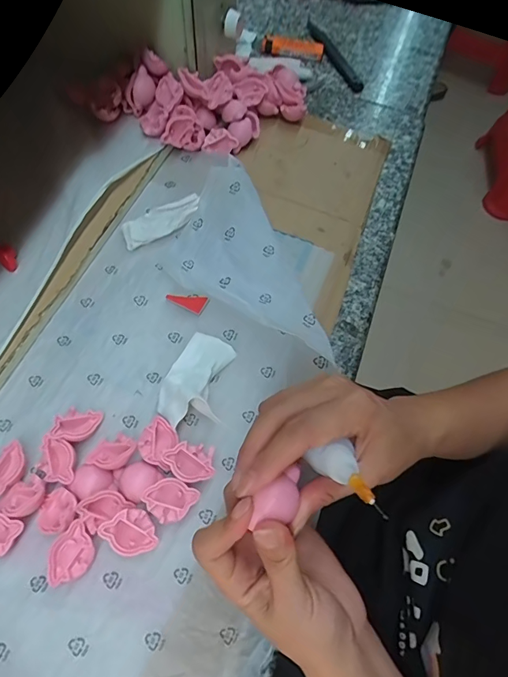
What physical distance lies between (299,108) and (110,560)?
1.509 ft

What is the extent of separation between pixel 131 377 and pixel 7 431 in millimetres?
96

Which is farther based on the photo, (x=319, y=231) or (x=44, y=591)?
(x=319, y=231)

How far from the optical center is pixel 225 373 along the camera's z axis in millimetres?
343

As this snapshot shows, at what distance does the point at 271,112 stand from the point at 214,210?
183 mm

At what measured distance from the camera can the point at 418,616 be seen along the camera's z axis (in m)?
0.287

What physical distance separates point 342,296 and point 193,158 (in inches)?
8.44

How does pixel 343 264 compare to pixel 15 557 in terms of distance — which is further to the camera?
pixel 343 264

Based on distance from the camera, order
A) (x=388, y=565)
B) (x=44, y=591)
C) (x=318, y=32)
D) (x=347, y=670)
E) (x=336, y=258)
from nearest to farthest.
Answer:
(x=347, y=670)
(x=44, y=591)
(x=388, y=565)
(x=336, y=258)
(x=318, y=32)

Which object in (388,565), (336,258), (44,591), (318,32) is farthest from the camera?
(318,32)

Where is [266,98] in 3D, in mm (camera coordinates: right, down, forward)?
(14, -263, 460)

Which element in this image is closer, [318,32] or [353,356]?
[353,356]

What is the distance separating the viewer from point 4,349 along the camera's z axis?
32.9 cm

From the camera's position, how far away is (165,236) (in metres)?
0.391

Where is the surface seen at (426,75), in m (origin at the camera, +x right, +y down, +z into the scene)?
(0.218, -0.332, 0.529)

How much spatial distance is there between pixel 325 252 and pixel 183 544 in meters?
0.276

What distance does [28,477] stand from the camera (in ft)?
0.983

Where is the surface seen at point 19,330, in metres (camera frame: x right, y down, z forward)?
(-0.188, -0.007, 0.336)

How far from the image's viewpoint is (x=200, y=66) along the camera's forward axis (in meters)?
0.435

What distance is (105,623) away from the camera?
0.263 meters

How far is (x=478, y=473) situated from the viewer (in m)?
0.294

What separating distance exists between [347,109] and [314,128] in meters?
0.058

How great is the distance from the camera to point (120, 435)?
0.310m
